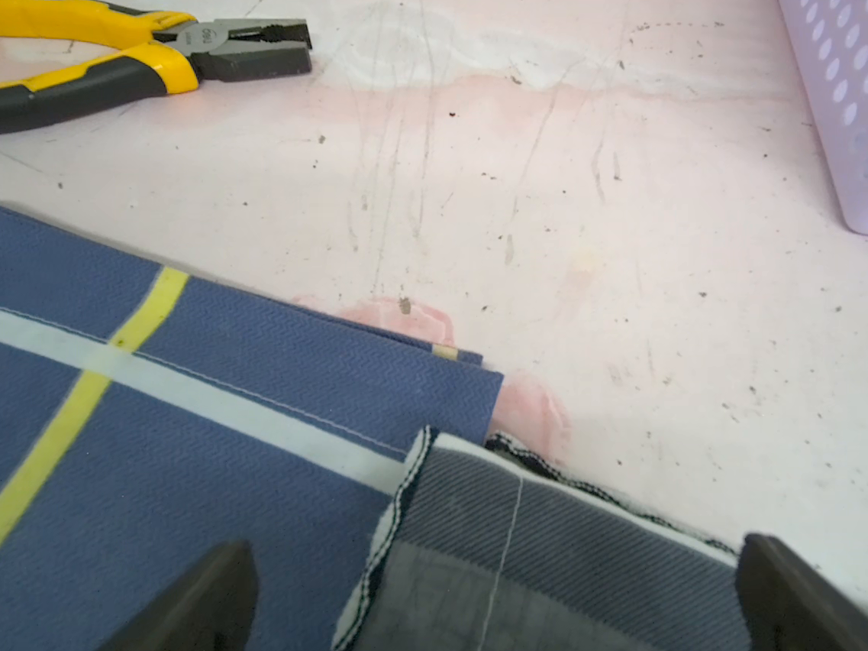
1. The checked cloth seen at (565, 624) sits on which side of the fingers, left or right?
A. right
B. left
A
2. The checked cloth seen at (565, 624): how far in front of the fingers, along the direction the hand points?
0.3 inches
